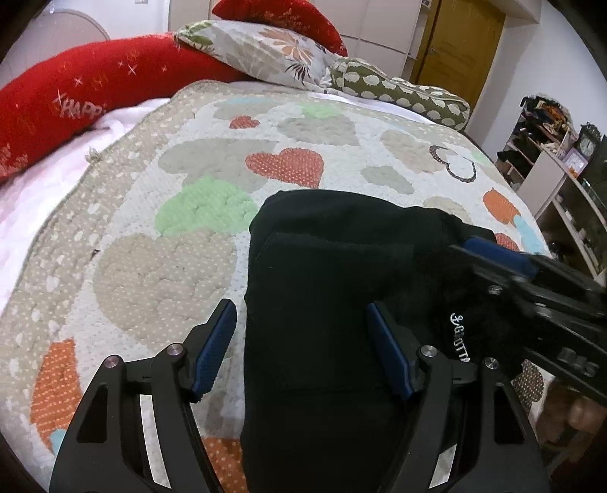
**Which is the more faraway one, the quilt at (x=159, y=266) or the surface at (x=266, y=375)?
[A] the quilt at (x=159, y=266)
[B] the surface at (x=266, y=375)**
A

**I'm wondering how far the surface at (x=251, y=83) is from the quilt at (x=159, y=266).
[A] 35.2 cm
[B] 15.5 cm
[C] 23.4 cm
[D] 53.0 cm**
D

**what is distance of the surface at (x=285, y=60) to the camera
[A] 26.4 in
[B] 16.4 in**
B

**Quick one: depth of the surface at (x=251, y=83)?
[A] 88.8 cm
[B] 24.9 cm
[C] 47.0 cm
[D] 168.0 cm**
C

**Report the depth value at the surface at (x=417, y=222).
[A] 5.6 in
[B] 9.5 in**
A

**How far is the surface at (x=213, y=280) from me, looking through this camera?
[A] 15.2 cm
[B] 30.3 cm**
A

